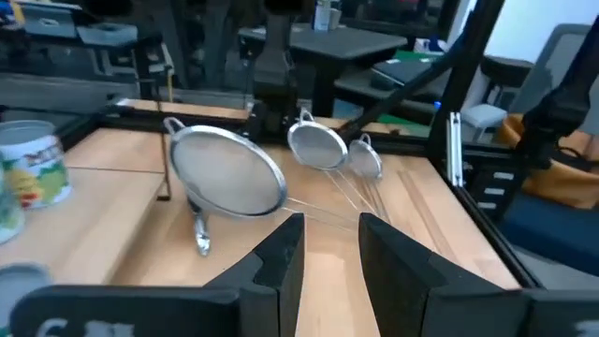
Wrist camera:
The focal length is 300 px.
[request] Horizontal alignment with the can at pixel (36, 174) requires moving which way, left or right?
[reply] left
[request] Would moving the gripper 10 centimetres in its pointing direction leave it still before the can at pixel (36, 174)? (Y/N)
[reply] Y
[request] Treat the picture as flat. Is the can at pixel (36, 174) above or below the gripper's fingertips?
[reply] above
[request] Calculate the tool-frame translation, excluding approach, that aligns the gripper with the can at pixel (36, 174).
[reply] left by 30.3 centimetres, down by 6.0 centimetres
